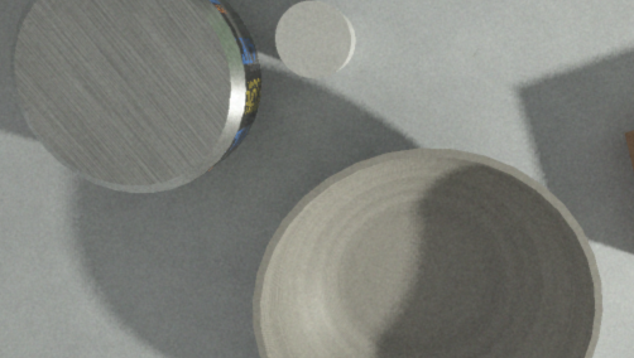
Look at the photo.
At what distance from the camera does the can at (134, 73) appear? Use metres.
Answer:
The depth of the can at (134, 73) is 0.207 metres.
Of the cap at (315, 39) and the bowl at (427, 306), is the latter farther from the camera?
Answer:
Yep.
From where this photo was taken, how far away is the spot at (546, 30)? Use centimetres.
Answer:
The estimated depth of the spot at (546, 30) from the camera is 21.7 centimetres.
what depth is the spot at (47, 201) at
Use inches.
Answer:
Seen from the camera, the spot at (47, 201) lies at a depth of 10.4 inches.
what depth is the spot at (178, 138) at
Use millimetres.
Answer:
The camera sees the spot at (178, 138) at a depth of 211 millimetres.
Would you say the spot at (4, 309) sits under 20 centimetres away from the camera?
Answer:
Nope.
